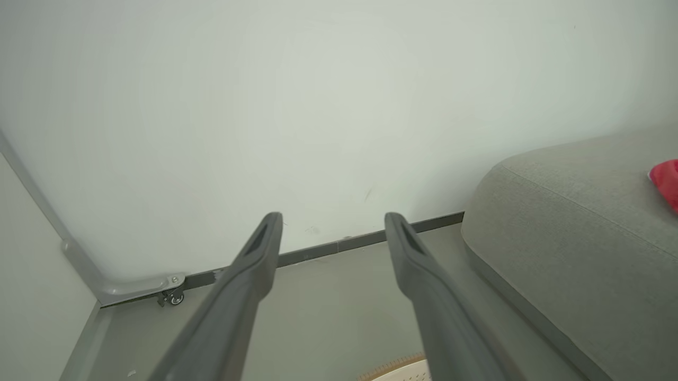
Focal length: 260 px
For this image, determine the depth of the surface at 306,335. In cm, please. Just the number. 60.8
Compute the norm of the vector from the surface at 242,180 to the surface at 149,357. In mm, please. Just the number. 465
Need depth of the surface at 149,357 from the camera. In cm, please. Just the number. 56.6
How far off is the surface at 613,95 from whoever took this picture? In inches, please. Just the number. 31.6
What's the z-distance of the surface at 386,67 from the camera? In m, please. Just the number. 0.594
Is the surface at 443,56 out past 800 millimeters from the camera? Nope
